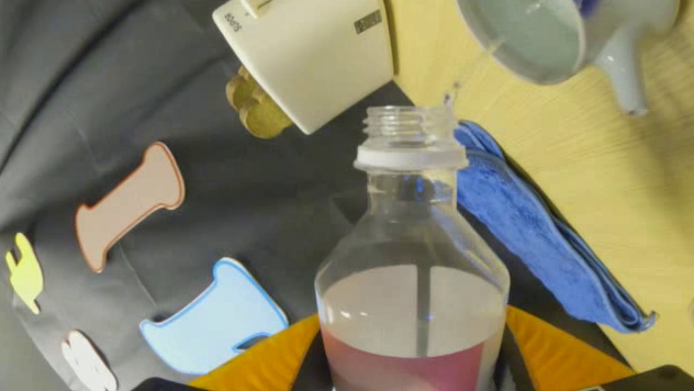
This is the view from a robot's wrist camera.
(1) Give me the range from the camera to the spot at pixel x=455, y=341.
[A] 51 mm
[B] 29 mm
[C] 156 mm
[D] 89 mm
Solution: [D]
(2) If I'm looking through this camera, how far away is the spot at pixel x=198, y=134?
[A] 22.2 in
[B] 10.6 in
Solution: [A]
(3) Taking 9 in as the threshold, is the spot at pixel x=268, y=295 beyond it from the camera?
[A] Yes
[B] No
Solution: [A]
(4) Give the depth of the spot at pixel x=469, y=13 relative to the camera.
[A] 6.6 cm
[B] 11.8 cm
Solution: [B]
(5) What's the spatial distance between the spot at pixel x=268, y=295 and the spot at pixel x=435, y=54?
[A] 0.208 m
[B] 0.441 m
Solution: [B]
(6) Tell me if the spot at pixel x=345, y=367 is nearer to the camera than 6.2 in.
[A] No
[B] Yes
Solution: [B]
